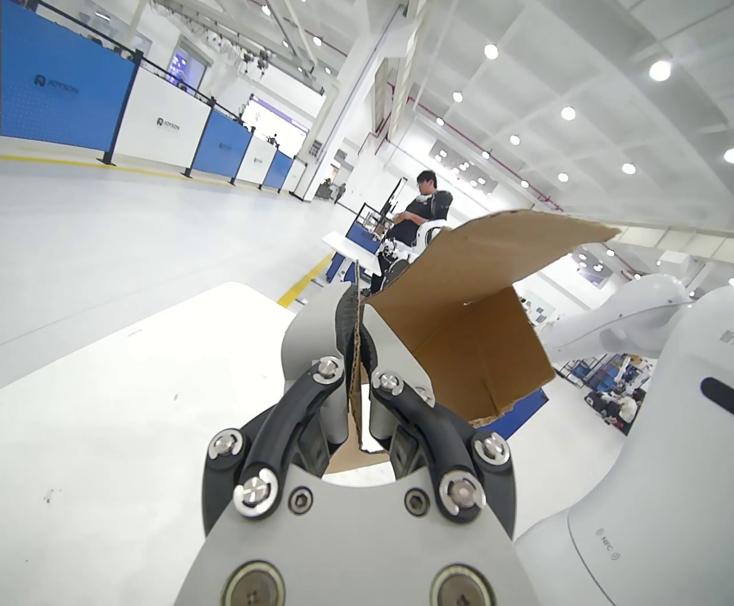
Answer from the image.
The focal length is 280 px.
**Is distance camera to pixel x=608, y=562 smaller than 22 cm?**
No.

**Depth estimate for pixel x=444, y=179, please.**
~673 cm.

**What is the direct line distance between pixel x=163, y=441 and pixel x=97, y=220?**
~241 cm.

